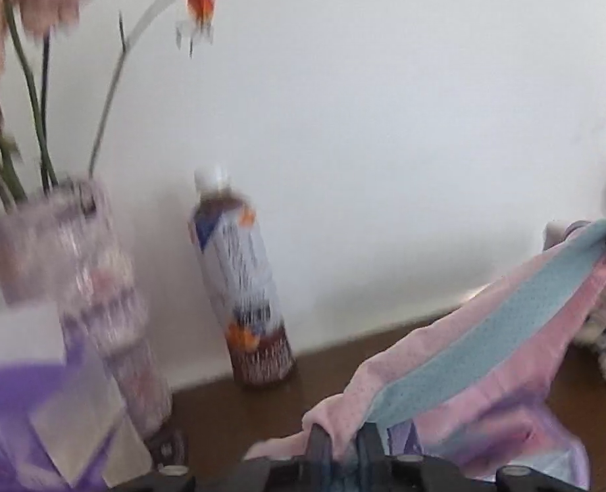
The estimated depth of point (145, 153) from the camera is 46.2 cm.
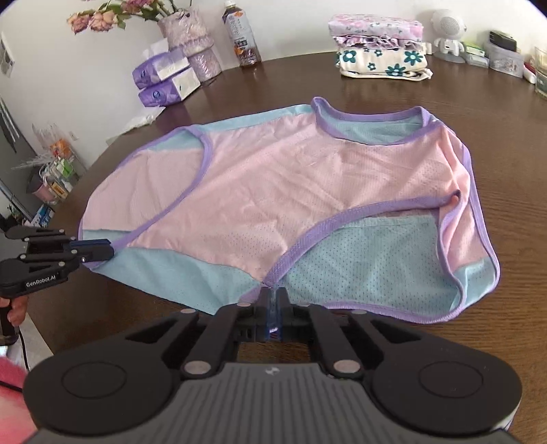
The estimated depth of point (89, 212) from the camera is 34.0 cm.
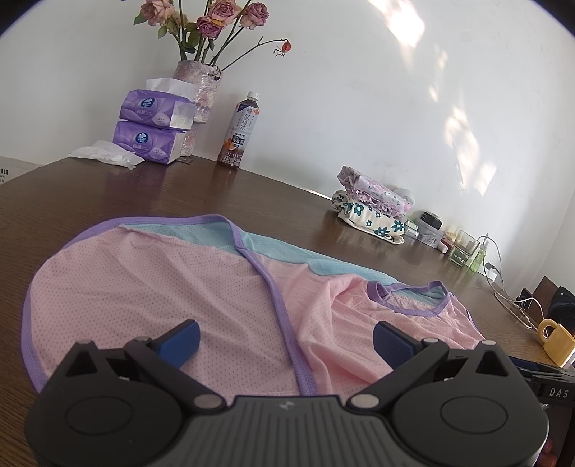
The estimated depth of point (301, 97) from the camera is 64.5 cm.
